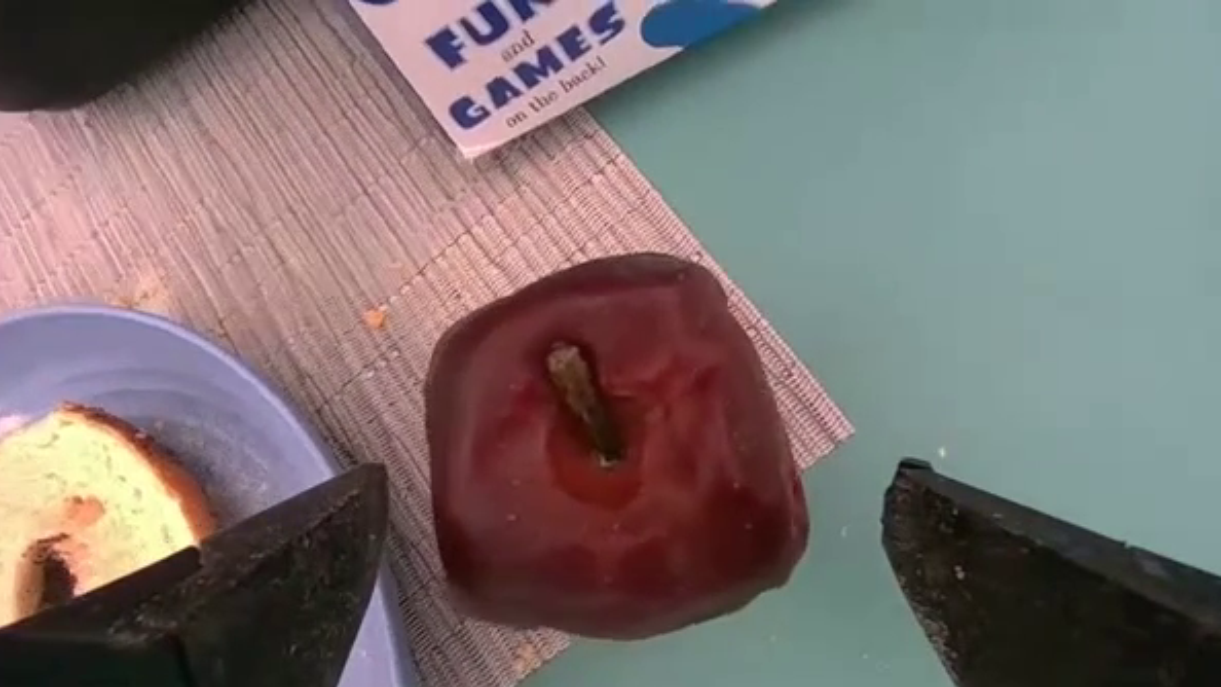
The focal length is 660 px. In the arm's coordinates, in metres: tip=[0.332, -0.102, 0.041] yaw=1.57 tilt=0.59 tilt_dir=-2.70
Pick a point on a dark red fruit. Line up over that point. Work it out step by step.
Dark red fruit: at (613, 445)
Spot straight below the gripper: (629, 486)
Offset right in the picture: about 0.002 m
Offset up in the picture: about 0.005 m
Picture right, in the arm's axes = (cos(yaw), sin(yaw)) = (cos(1.57), sin(1.57)) = (0.001, 1.000)
Picture up, in the arm's axes = (-sin(yaw), cos(yaw)) = (-1.000, 0.001)
Move = offset right * picture right + offset up * picture up = 0.002 * (0.001, 1.000) + 0.005 * (-1.000, 0.001) = (-0.005, 0.002) m
Goal = tip + move = (0.332, -0.102) + (-0.005, 0.002) = (0.327, -0.100) m
Distance to move = sqrt((-0.005)^2 + 0.002^2) = 0.005 m
Lined up before moving (within 0.02 m)? 0.005 < 0.02, so yes
